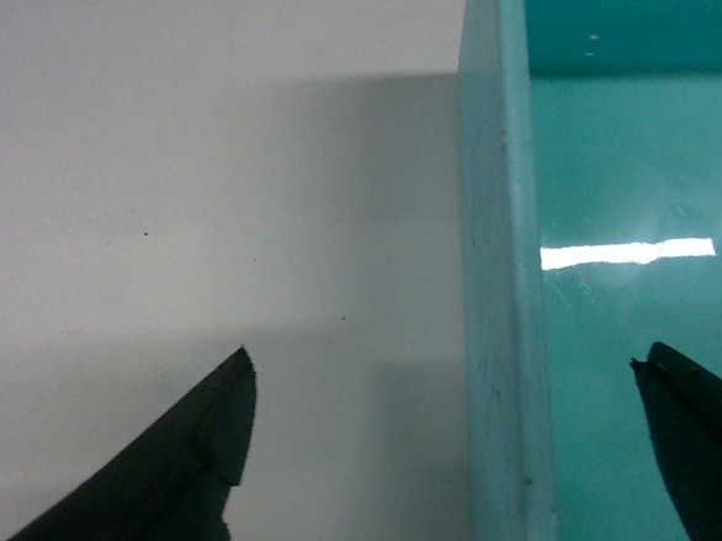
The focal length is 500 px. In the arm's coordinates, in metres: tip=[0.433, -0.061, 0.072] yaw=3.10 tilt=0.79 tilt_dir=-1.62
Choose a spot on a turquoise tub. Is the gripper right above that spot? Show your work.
Turquoise tub: pixel (622, 81)
Spot straight below the gripper: (434, 375)
Offset right in the picture ≈ 0.071 m
Offset up in the picture ≈ 0.100 m
Picture right, in the arm's axes = (cos(yaw), sin(yaw)) = (cos(3.10), sin(3.10)) = (-0.999, 0.042)
Picture up, in the arm's axes = (-sin(yaw), cos(yaw)) = (-0.042, -0.999)
Move = offset right * picture right + offset up * picture up = 0.071 * (-0.999, 0.042) + 0.100 * (-0.042, -0.999) = (-0.075, -0.097) m
Goal = tip + move = (0.433, -0.061) + (-0.075, -0.097) = (0.358, -0.158) m
Length of the move = sqrt((-0.075)^2 + (-0.097)^2) = 0.123 m
Lined up (within 0.02 m)? 0.123 >= 0.02, so no
